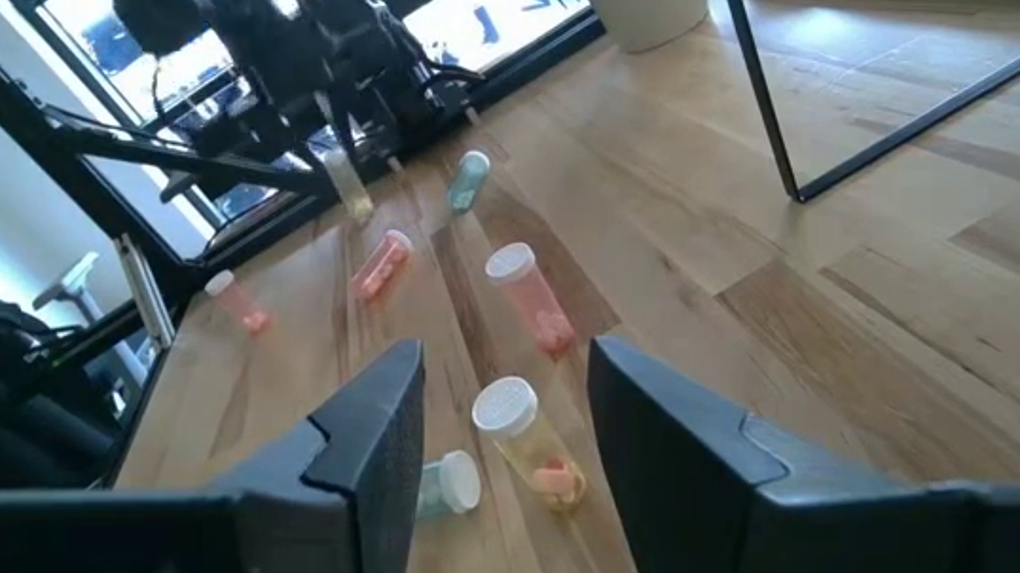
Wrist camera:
(1) camera to the white cap at 503,410 distance pls
Reply in plain English.
Solution: 25.0 cm from the camera.
(2) camera to the pink bottle at 514,274 distance pls
Reply in plain English.
Solution: 32.2 cm from the camera.
(3) How wide do my fingers need to spread to hold the white cap at 503,410? Reply in plain English.
Solution: Approximately 2.6 cm.
(4) How far apart, point to point, are the pink bottle at 514,274 and the white cap at 503,410? Reply in plain English.
Solution: I'd say 9.0 cm.
